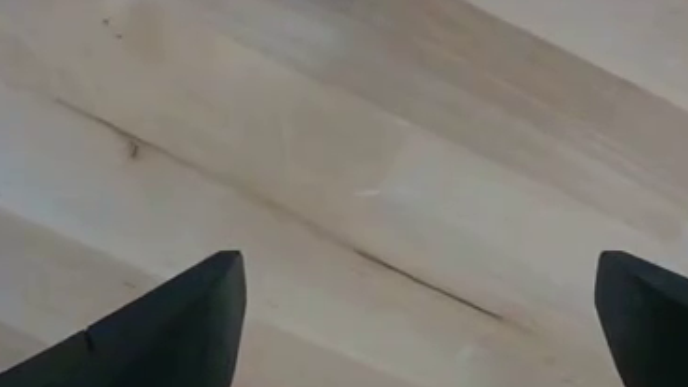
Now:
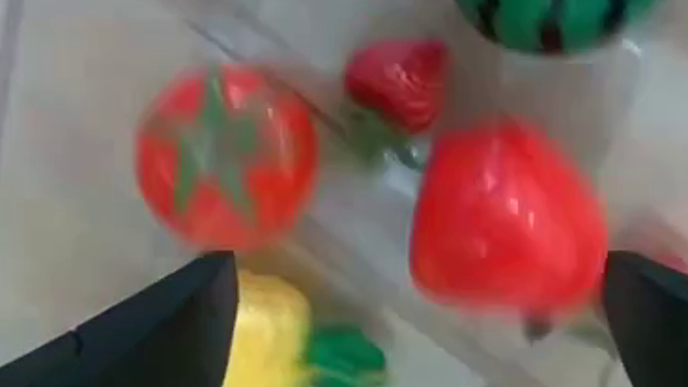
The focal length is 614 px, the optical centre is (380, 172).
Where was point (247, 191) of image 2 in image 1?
out of view
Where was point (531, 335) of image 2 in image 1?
out of view
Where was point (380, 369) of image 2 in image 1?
out of view
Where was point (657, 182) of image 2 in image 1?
out of view
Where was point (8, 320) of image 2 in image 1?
out of view
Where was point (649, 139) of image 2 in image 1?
out of view
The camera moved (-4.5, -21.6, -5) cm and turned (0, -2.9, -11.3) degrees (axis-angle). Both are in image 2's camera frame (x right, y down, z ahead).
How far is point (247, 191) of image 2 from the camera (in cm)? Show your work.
In image 1: out of view, so can't triangulate
Depth by eye ≈ 17.3 cm
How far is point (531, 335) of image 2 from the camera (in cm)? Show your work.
In image 1: out of view, so can't triangulate
Depth by eye ≈ 22.6 cm
